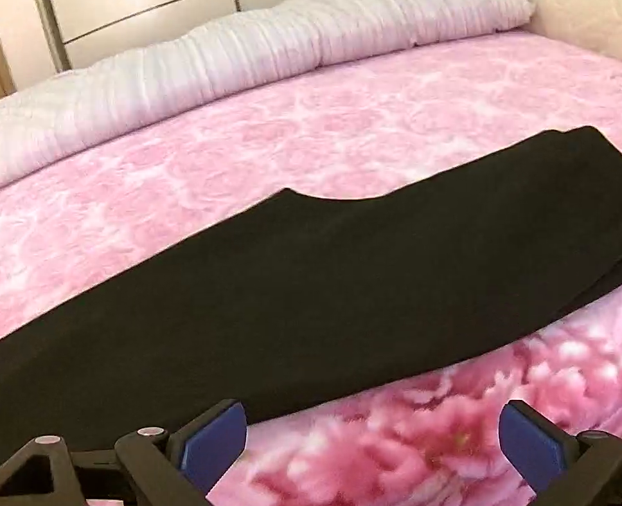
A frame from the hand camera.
Q: How far back from the pink floral blanket located at (405, 473) is pixel (57, 58) along the optical axis?
A: ~169.7 cm
Q: What's the straight distance from the pink floral blanket located at (405, 473) over to pixel (615, 144)?
A: ~48.1 cm
Q: Can you tell me which is farther away, pixel (78, 257) or pixel (491, 415)?
A: pixel (78, 257)
Q: how far away is pixel (615, 144) from the camera in this shot
A: ~49.2 cm
Q: In this image, which is closer: pixel (54, 262) or pixel (116, 196)?
A: pixel (54, 262)
